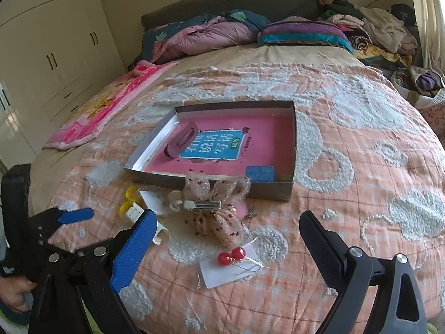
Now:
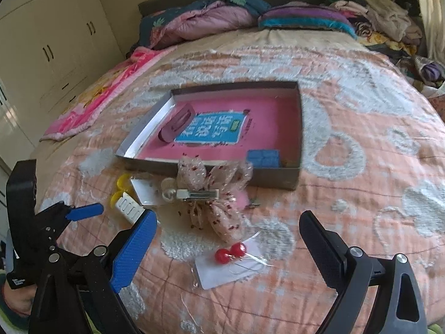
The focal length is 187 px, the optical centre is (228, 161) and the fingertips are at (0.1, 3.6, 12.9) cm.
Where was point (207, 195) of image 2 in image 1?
[211, 206]
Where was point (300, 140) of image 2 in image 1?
[294, 156]
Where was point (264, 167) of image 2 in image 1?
[261, 182]
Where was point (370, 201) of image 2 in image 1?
[357, 210]
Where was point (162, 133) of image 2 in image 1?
[168, 149]
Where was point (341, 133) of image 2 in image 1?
[332, 149]
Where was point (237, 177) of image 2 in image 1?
[237, 190]
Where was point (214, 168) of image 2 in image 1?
[217, 182]
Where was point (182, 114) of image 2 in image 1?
[186, 131]
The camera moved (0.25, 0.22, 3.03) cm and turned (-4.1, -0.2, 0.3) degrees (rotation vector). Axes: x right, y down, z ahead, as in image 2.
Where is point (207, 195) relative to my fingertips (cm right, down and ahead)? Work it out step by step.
Same point in image 1: (211, 206)
Lens distortion: small
With the camera's turn undone = (211, 206) rotated by (4.1, 0.2, -0.3) degrees = (212, 192)
Disparity in x = 212 - 207 = 5 px, too small to triangulate
Estimated depth: about 18.6 cm
Right of the camera = (x - centre x) * depth / focal length = (207 - 228) * 18.6 / 187 = -2.1 cm
Down from the camera = (y - centre y) * depth / focal length = (195 - 161) * 18.6 / 187 = 3.4 cm
From the fingertips = (right, down, depth) - fingertips = (-2.1, 3.4, 18.6) - (0.1, 3.6, 12.9) = (-2.2, -0.2, 5.7) cm
Would the fingertips close on that exact spot? no
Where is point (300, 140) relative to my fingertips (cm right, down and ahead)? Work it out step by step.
Same point in image 1: (294, 156)
Lens distortion: small
With the camera's turn undone = (294, 156) rotated by (4.1, 0.2, -0.3) degrees = (295, 142)
Disparity in x = 295 - 300 = -5 px, too small to triangulate
Estimated depth: about 22.4 cm
Right of the camera: about 9.3 cm
Down from the camera: about -2.7 cm
From the fingertips = (right, down, depth) - fingertips = (9.3, -2.7, 22.4) - (0.1, 3.6, 12.9) = (9.2, -6.3, 9.5) cm
Would the fingertips close on that exact spot? no
